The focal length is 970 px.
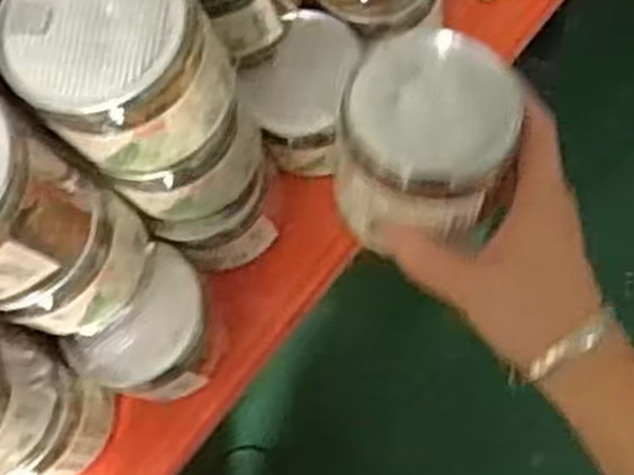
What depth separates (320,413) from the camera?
135.9 centimetres

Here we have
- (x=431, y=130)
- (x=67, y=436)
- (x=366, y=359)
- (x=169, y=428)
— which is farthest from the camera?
(x=366, y=359)

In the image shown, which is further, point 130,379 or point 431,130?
point 130,379

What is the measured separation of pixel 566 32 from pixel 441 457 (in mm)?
720

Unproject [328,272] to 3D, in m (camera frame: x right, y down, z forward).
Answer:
(0.009, 0.021, 0.636)

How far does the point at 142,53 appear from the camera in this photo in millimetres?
408

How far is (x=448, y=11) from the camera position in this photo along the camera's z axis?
0.647m

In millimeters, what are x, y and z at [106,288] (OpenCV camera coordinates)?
(-105, 24, 513)

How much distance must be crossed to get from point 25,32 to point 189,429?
302 millimetres

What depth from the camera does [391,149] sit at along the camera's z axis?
44.1 cm

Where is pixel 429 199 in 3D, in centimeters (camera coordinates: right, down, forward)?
(5.2, -1.8, 44.1)

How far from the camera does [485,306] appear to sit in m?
0.440

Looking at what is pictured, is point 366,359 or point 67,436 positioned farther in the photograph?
point 366,359

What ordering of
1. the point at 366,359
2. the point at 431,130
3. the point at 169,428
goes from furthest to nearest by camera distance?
the point at 366,359 > the point at 169,428 > the point at 431,130

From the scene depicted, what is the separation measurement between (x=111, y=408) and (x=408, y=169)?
0.872 feet

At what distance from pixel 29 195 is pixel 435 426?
3.210 feet

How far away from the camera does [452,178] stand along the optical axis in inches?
17.22

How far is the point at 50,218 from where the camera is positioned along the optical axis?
0.462 meters

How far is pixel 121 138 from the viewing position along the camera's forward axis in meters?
0.431

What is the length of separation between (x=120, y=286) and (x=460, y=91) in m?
0.208

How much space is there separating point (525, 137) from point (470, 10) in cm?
22.8

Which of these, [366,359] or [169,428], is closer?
[169,428]

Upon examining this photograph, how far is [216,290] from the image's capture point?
62.5cm
